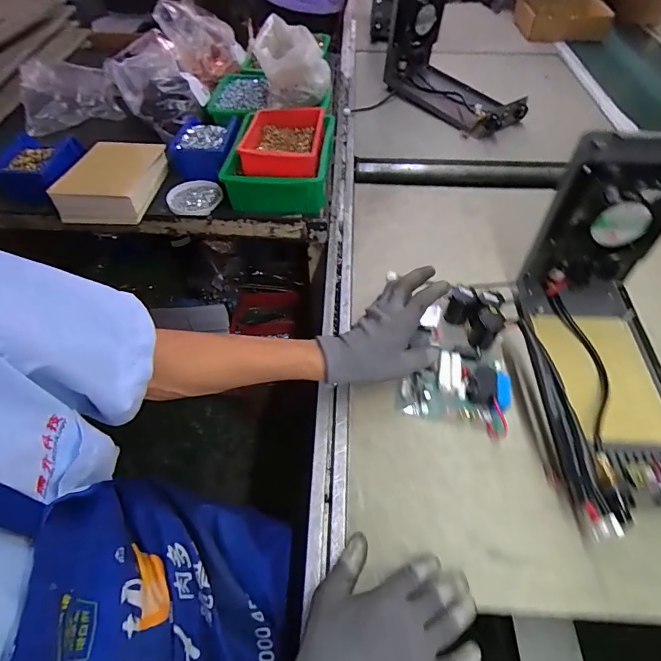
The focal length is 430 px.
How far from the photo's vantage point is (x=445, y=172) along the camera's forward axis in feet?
2.987

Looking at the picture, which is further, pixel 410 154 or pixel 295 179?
pixel 410 154

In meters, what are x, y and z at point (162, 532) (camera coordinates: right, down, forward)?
(-0.188, 0.226, 0.478)

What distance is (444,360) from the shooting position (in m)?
0.554

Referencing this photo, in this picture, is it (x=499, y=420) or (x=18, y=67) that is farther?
(x=18, y=67)

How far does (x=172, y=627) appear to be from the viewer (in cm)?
43.1

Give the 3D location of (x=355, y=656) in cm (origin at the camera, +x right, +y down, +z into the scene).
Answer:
(2.0, 26.0, 34.0)

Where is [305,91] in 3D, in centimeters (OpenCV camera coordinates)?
(-4.8, -45.6, 81.6)

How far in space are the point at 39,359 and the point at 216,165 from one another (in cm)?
59.4

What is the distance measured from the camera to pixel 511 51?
51.66 inches

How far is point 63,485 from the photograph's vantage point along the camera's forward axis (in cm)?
30.8

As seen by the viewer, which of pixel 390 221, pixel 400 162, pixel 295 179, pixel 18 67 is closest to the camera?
pixel 295 179

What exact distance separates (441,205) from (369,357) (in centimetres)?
41.9

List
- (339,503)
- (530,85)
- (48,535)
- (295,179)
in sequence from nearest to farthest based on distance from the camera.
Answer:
(48,535) → (339,503) → (295,179) → (530,85)

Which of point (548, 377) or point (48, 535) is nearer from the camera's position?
point (48, 535)

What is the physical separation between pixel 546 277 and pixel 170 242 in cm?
81.3

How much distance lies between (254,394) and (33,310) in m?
0.978

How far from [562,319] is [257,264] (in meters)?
0.775

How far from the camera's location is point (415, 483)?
479 millimetres

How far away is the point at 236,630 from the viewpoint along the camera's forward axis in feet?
1.480

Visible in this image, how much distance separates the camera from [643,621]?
0.398 meters

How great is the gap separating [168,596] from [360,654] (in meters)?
0.219

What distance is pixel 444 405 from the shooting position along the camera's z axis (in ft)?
1.768
